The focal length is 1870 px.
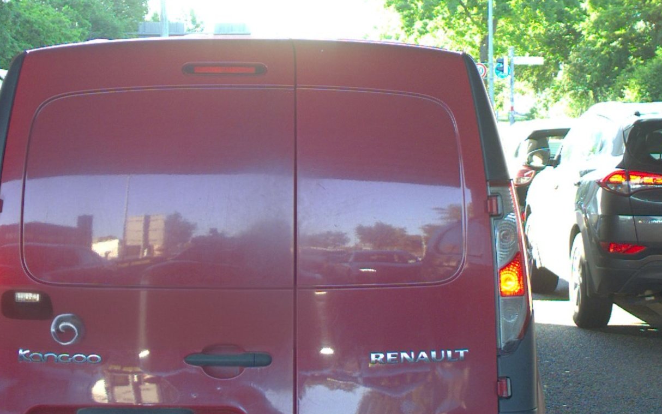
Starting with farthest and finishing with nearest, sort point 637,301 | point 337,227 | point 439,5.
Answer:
point 439,5, point 637,301, point 337,227

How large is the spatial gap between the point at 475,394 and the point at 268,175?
2.69 ft

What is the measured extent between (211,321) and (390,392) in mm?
524

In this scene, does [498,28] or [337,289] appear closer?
[337,289]

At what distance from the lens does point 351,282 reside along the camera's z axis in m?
5.10

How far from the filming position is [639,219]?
12.7 meters

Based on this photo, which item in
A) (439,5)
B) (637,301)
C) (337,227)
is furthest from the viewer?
(439,5)

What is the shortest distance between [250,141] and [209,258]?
1.10 ft

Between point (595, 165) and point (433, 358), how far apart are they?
9.38 metres

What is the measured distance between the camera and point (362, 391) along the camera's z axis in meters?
5.11

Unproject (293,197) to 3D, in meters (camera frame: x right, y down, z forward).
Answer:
(-0.10, -0.03, 5.09)

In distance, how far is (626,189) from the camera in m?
12.9

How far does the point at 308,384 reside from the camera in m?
5.08

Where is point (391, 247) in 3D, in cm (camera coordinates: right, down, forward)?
(17, 11, 512)

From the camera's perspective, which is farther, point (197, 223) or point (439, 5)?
point (439, 5)

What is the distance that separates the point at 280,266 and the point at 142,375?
481 mm

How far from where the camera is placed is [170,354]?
508cm

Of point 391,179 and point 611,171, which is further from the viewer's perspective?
point 611,171

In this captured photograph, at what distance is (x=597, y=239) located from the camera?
45.1ft

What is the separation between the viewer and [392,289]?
5094mm

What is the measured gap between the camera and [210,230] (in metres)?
5.06

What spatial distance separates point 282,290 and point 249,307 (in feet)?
0.33

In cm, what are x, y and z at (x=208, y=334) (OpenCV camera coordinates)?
(-33, 34, 507)
